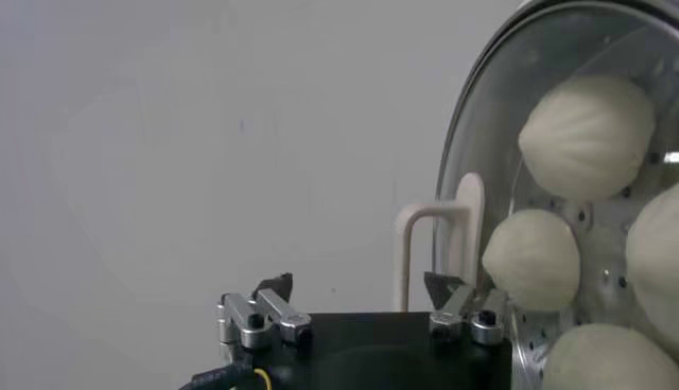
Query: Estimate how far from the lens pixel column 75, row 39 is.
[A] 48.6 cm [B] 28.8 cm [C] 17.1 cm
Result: A
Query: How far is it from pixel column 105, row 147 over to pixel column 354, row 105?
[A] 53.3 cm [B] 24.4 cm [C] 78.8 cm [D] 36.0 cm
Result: D
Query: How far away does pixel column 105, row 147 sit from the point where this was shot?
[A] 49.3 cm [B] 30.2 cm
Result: A
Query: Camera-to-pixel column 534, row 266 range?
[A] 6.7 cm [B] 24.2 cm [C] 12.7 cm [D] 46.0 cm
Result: B
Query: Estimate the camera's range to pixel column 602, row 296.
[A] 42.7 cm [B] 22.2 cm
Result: B
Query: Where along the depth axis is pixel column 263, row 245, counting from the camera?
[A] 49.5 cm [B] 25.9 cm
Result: A
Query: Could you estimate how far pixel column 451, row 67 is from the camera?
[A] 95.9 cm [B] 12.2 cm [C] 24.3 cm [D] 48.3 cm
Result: D
